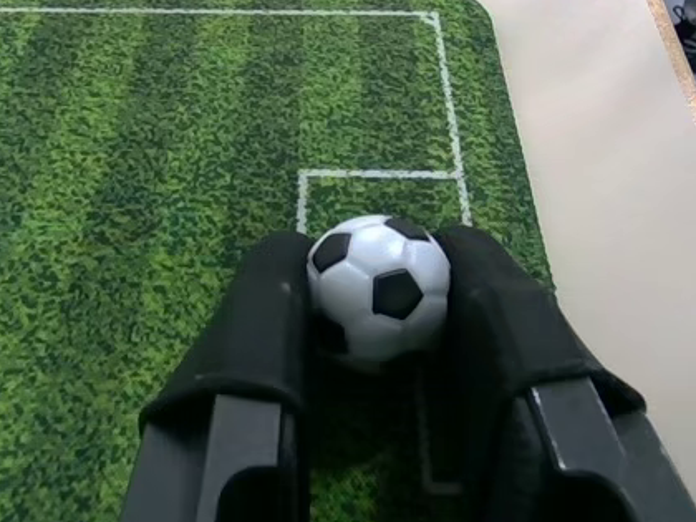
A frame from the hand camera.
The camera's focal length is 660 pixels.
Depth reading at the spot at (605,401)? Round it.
about 0.07 meters
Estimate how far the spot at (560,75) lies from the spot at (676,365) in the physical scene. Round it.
about 0.07 meters
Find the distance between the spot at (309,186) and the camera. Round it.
about 0.12 meters
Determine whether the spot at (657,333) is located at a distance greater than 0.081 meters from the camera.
yes
